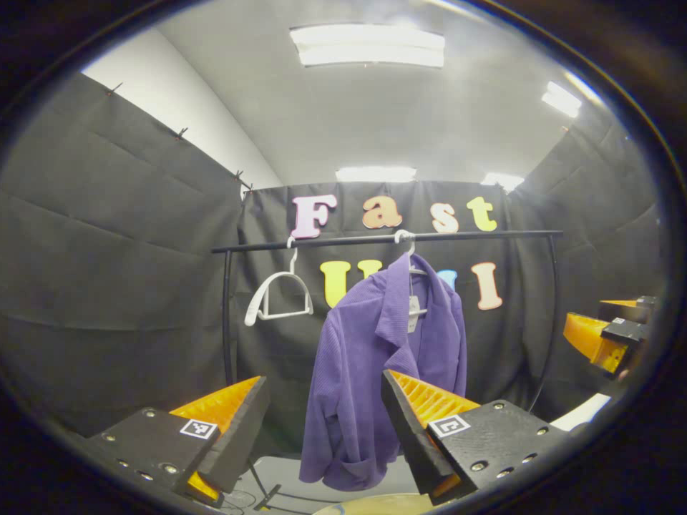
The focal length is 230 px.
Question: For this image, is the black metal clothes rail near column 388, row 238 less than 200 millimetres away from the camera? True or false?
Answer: false

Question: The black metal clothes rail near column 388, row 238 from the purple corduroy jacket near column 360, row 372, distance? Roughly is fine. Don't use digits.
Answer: three hundred nineteen millimetres

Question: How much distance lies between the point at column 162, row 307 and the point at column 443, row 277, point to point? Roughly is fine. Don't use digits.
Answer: one thousand three hundred eighty-five millimetres

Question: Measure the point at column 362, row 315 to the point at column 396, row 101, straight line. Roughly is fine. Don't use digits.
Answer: two thousand two hundred thirty millimetres

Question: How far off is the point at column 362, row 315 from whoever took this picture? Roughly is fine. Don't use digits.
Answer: three hundred seventy-three millimetres

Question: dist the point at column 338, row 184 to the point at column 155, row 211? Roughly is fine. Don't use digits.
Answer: one thousand one hundred twenty-nine millimetres

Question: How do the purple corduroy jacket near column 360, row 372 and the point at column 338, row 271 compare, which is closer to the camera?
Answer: the purple corduroy jacket near column 360, row 372

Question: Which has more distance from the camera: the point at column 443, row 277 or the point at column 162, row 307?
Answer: the point at column 443, row 277

